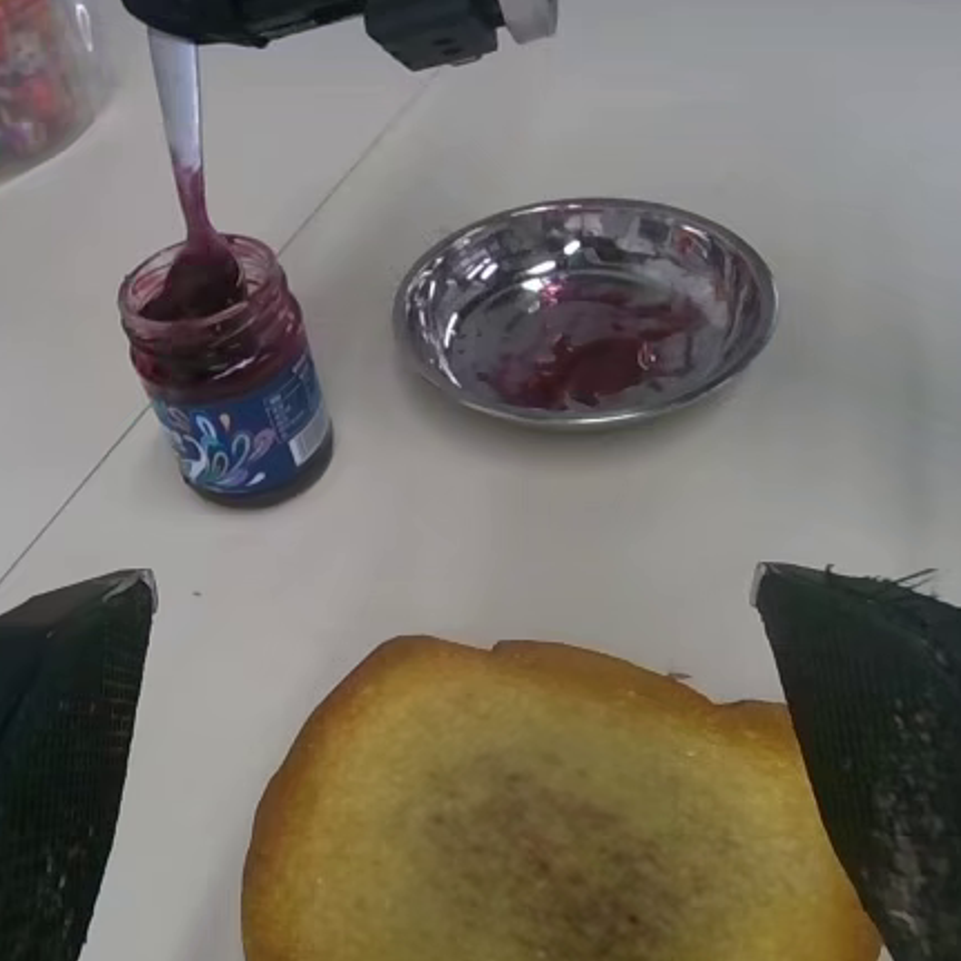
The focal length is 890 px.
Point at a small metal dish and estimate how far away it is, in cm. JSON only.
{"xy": [567, 313], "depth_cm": 35.6}
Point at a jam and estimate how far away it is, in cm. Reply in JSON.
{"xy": [230, 375], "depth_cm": 27.5}
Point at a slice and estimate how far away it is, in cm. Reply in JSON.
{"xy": [511, 855], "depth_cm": 20.3}
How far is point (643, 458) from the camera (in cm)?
30.3
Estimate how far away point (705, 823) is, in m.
0.199
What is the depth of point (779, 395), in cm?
31.3
